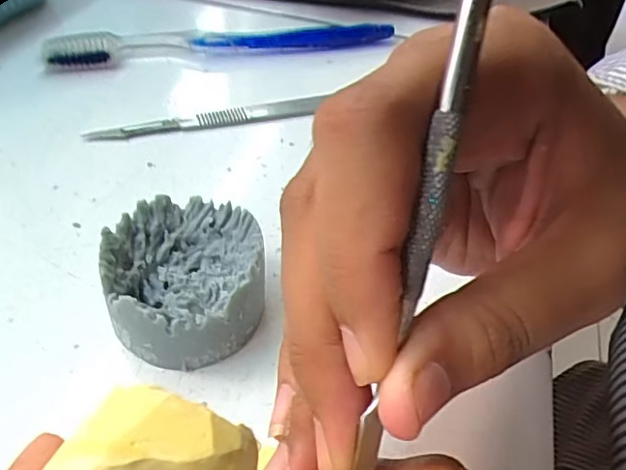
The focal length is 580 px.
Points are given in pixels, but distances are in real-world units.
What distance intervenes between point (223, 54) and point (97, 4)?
0.13 m

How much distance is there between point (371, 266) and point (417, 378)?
20 millimetres

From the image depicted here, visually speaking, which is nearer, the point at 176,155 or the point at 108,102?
the point at 176,155

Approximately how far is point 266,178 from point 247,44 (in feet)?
0.35

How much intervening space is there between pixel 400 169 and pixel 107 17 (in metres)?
0.37

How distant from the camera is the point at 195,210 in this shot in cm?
19.9

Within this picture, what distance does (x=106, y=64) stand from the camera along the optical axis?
0.30 meters

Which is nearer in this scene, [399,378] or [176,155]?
[399,378]

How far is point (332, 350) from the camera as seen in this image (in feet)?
0.33

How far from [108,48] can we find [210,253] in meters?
0.16

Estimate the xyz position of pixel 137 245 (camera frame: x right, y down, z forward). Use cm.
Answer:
(-5.8, 0.3, 19.1)

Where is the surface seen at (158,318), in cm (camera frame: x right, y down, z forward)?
(-4.4, 2.4, 16.4)

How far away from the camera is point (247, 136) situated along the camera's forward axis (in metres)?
0.27

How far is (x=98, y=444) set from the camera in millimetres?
67

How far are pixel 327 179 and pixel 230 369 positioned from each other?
4.21 inches

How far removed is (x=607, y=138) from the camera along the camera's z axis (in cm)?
11.7

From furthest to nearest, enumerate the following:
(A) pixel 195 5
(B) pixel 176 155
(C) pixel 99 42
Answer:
(A) pixel 195 5
(C) pixel 99 42
(B) pixel 176 155

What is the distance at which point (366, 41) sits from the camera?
1.087 feet

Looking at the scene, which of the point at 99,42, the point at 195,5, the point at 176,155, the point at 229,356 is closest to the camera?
the point at 229,356

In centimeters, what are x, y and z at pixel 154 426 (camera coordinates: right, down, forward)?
(-1.9, 2.3, 7.0)

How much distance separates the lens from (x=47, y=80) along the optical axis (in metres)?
0.29

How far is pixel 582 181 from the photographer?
0.12 metres
